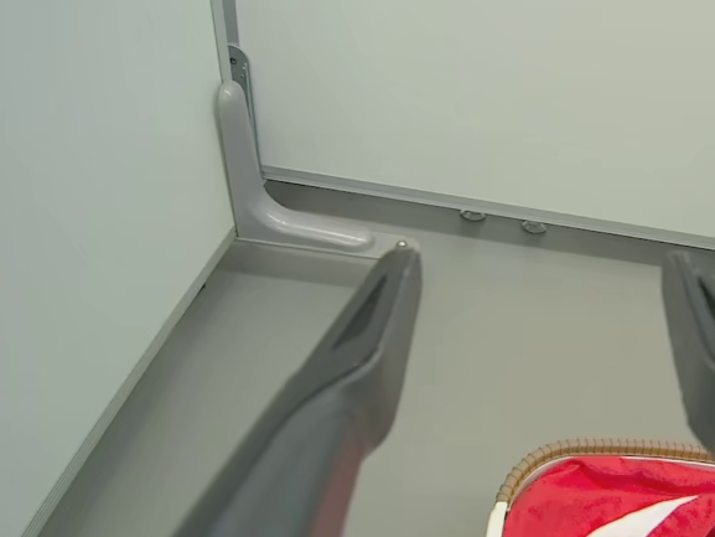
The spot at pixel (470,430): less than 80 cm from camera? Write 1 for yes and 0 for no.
1

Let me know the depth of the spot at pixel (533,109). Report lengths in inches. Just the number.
27.4

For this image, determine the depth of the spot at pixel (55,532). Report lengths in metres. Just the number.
0.585

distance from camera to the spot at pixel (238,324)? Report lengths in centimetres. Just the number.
75.3

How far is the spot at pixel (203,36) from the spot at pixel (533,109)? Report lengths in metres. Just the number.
0.359

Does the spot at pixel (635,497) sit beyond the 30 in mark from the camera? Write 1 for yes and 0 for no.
0

